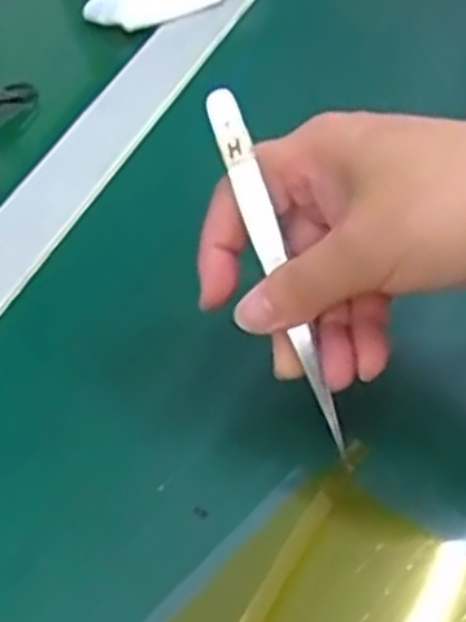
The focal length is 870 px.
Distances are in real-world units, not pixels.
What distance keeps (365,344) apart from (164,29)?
0.999 ft

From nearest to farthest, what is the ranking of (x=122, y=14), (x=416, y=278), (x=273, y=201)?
(x=416, y=278), (x=273, y=201), (x=122, y=14)

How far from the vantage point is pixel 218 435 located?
0.343 m

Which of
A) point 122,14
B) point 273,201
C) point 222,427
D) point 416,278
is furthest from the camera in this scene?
point 122,14

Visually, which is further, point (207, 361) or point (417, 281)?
point (207, 361)

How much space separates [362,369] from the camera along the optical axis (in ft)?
1.002

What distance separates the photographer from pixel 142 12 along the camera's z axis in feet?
1.793

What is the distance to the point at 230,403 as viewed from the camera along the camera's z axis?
0.347 m

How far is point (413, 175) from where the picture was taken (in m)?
0.269

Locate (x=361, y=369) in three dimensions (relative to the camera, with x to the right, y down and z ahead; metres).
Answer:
(0.045, 0.021, 0.306)

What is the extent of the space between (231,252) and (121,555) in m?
0.119

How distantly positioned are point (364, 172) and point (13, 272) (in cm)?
19.8

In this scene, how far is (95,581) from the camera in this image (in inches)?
12.37

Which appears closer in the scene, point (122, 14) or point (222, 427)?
point (222, 427)

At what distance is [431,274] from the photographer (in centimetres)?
27.2

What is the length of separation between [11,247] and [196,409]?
0.443 ft

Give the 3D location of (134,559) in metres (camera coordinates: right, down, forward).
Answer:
(-0.037, 0.092, 0.318)

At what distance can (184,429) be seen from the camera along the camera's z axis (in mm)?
352

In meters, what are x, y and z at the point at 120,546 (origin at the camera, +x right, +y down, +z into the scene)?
(-0.043, 0.089, 0.324)

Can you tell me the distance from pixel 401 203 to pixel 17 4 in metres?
0.588

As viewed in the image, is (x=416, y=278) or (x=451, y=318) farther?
(x=451, y=318)

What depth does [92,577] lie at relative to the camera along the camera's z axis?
31.6 centimetres
